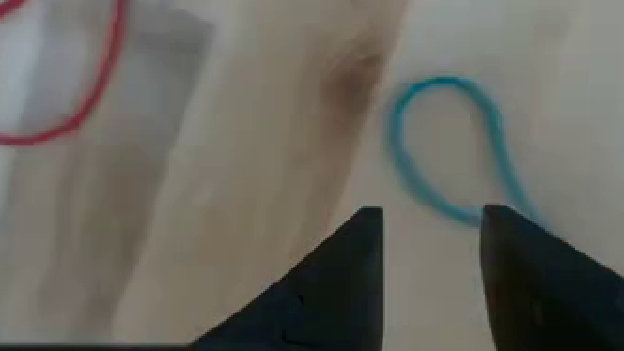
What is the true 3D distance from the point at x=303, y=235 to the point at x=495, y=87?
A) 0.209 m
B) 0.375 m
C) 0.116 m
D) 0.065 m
D
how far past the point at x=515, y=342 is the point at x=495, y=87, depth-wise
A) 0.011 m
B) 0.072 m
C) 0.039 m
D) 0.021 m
B
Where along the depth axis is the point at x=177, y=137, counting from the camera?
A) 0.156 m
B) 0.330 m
A
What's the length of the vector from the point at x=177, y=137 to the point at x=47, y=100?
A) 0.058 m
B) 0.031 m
B
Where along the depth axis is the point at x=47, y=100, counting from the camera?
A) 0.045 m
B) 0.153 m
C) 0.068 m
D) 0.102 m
B
